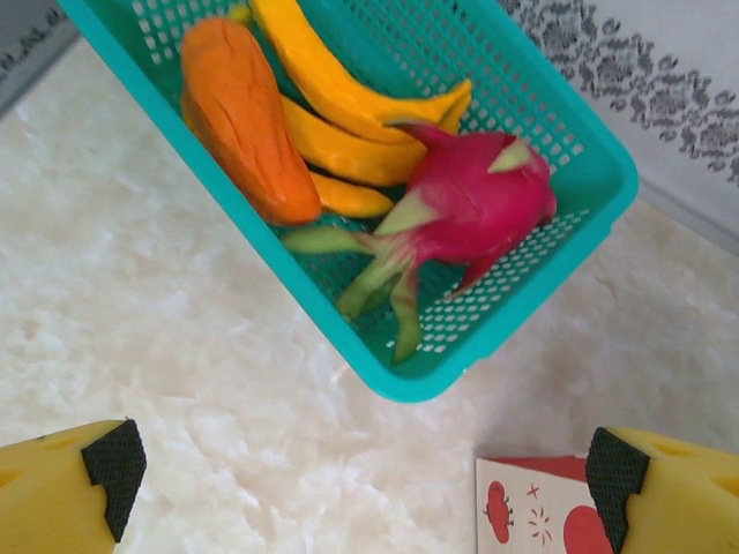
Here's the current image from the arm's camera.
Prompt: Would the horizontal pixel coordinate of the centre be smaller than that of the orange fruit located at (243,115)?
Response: no

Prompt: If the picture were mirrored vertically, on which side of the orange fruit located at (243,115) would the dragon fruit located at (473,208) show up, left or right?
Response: right

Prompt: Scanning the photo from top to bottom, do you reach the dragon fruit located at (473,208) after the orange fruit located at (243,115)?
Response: yes

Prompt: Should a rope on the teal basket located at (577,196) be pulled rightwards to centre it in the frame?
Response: no

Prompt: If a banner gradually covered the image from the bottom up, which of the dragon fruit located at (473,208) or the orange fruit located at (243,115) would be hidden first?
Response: the dragon fruit

